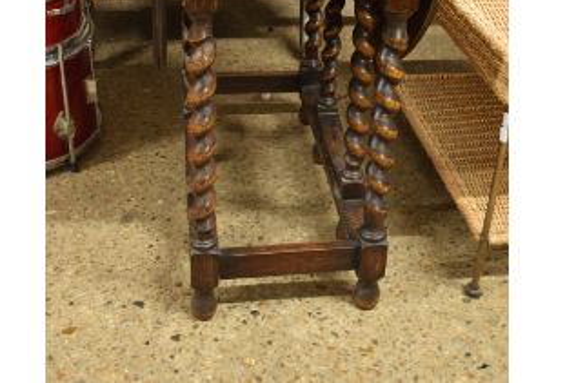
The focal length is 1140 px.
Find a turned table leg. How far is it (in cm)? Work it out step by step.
Position in the image: (202, 158)
Edge pixels: (198, 13), (206, 318)
Size in pixels = √((206 - 198)² + (318 - 13)²) = 305 px
Physical size ≈ 53.5 cm
Depth = focal length · physical size / size in pixels = 1140 · 53.5 / 305 = 200.0 cm
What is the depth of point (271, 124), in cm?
266.8
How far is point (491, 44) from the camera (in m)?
2.134
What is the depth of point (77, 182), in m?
2.418
